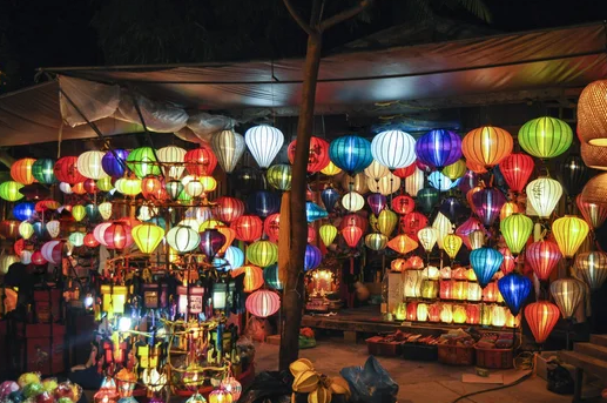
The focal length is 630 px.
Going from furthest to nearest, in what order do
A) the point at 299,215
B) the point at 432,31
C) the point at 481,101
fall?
the point at 432,31
the point at 481,101
the point at 299,215

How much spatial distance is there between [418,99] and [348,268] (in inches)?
321

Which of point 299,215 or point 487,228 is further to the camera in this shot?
point 487,228

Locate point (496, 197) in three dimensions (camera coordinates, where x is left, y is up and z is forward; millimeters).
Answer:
(-2936, 54, 9464)

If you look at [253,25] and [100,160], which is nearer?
[100,160]

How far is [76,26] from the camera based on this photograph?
1643 cm

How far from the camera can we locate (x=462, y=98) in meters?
8.99

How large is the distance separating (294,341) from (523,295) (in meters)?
3.81

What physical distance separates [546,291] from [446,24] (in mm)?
5204

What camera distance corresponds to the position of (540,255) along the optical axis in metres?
8.64

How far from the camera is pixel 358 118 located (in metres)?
11.4

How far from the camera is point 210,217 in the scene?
8.87 meters

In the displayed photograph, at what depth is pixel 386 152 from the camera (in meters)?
8.28

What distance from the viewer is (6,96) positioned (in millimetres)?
8431

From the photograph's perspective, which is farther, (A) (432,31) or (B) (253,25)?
(B) (253,25)

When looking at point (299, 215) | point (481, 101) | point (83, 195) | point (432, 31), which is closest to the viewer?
point (299, 215)

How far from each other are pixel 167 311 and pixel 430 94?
4.74 metres

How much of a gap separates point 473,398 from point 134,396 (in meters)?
4.84

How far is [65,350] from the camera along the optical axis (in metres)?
9.94

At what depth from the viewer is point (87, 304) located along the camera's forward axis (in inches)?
371

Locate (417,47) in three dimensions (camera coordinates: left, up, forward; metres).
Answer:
(-1.24, 1.67, 6.80)

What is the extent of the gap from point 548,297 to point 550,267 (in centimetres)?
315

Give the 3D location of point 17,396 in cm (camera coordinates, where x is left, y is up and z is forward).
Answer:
(266, -181, 586)
